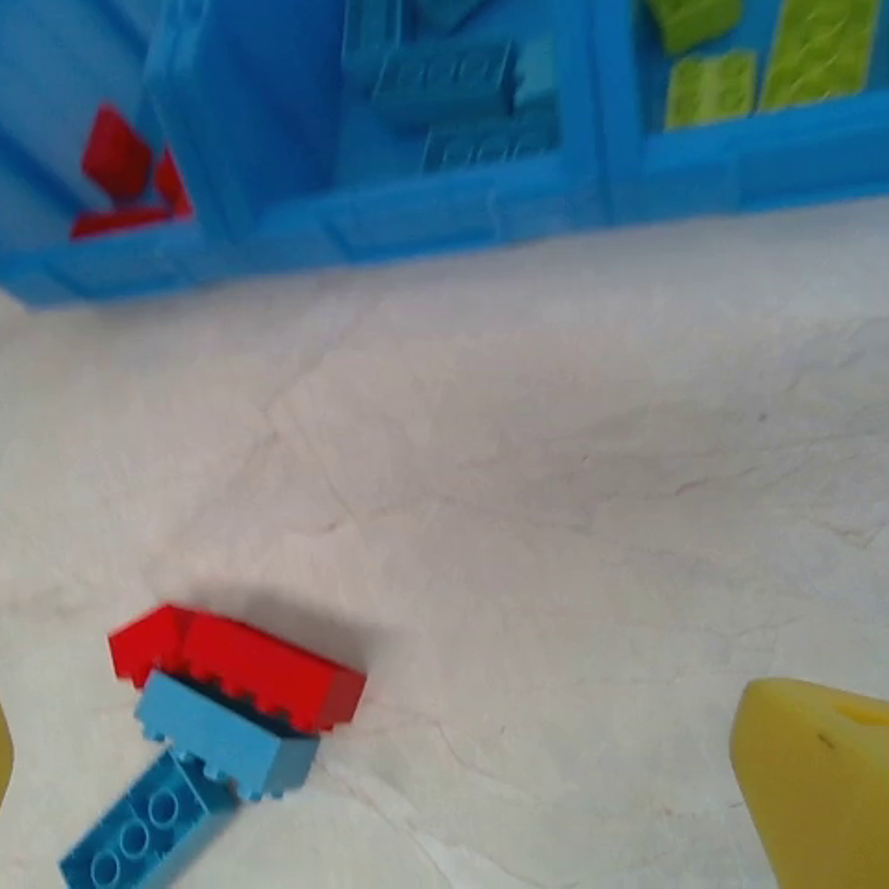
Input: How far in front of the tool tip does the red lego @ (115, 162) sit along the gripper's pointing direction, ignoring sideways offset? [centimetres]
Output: 37.7
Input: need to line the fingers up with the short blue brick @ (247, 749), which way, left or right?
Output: left
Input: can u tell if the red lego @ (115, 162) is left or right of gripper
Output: left
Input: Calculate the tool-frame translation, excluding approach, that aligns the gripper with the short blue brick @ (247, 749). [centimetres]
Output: left 4.0, down 13.4
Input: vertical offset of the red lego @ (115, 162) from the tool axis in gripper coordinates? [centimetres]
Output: up 3.6
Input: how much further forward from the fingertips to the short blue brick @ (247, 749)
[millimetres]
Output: 112
